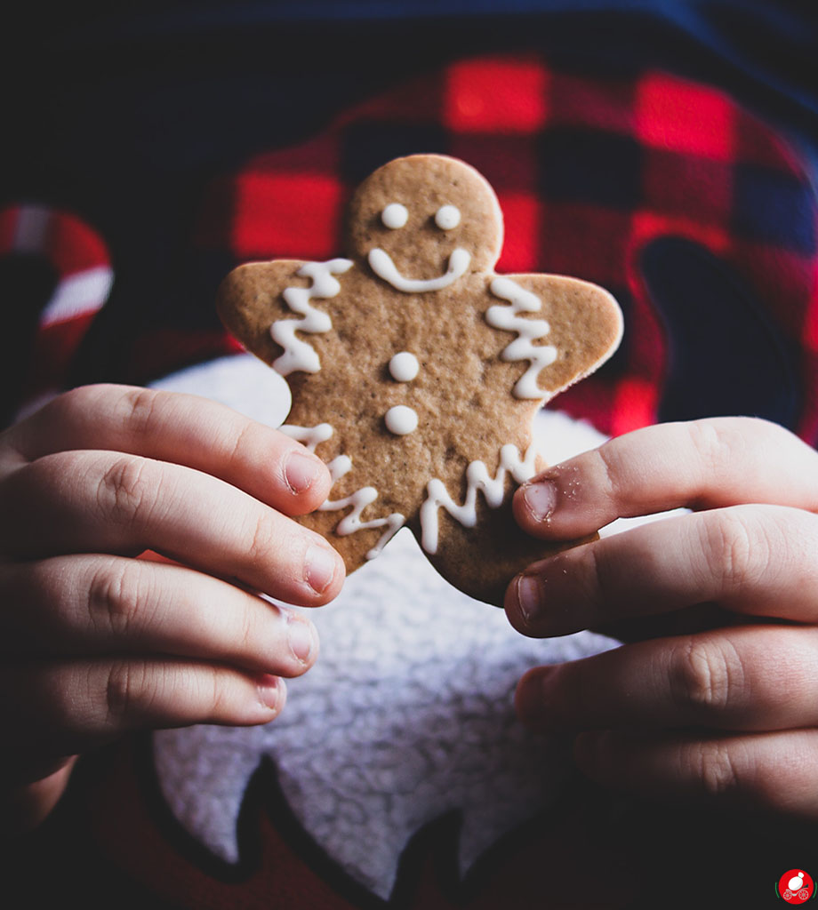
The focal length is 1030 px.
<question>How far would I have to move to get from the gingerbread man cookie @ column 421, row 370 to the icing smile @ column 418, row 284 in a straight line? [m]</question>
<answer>0.014 m.</answer>
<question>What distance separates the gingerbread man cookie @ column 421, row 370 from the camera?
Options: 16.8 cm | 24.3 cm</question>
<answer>16.8 cm</answer>
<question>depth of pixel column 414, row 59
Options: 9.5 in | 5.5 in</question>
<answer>9.5 in</answer>
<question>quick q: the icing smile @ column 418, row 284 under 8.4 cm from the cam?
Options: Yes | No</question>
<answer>No</answer>
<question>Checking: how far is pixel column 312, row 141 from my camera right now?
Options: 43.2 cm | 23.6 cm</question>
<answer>23.6 cm</answer>
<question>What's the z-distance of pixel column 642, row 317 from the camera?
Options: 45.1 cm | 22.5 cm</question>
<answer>22.5 cm</answer>
